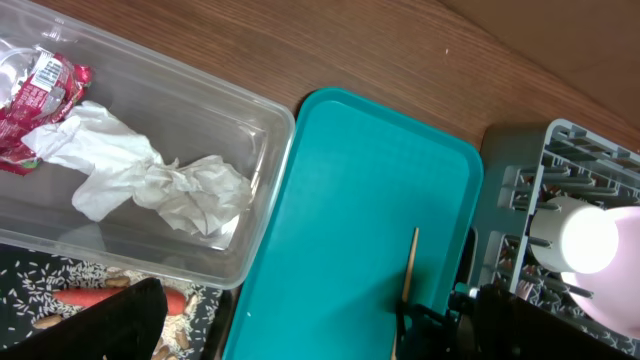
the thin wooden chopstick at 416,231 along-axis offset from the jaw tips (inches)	13
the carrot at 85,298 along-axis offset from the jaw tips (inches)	7
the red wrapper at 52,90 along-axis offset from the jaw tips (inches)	9
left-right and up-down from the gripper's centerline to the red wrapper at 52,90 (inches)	left: 10 and up: 1
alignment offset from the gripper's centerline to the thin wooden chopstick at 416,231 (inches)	right: 6 and down: 8
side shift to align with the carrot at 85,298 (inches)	left: 10
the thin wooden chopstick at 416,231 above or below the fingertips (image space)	above
